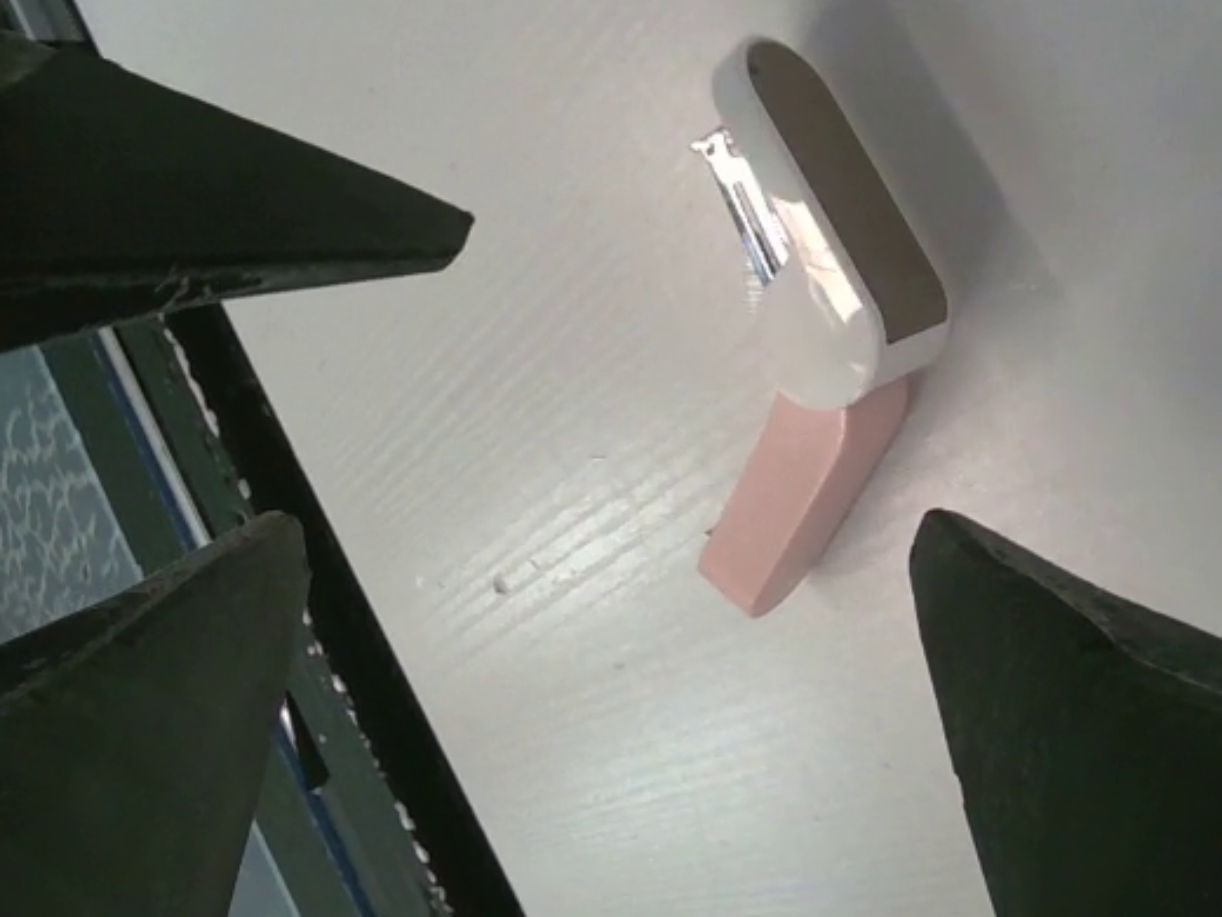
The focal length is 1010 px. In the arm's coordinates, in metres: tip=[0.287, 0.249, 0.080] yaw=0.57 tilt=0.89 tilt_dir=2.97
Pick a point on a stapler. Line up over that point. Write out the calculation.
Stapler: at (840, 252)
Going straight down, the gripper lands at: (796, 442)
Error right in the image ≈ 0.008 m
Error up in the image ≈ 0.036 m
Image right, in the arm's axes = (cos(yaw), sin(yaw)) = (cos(0.57), sin(0.57)) = (0.842, 0.540)
Image up, in the arm's axes = (-sin(yaw), cos(yaw)) = (-0.540, 0.842)
Move = error right * image right + error up * image up = 0.008 * (0.842, 0.540) + 0.036 * (-0.540, 0.842) = (-0.013, 0.035) m
Target = tip + move = (0.287, 0.249) + (-0.013, 0.035) = (0.274, 0.284) m
Distance to move = sqrt((-0.013)^2 + 0.035^2) = 0.037 m
Lined up before the move (within 0.02 m)? 0.037 >= 0.02, so no
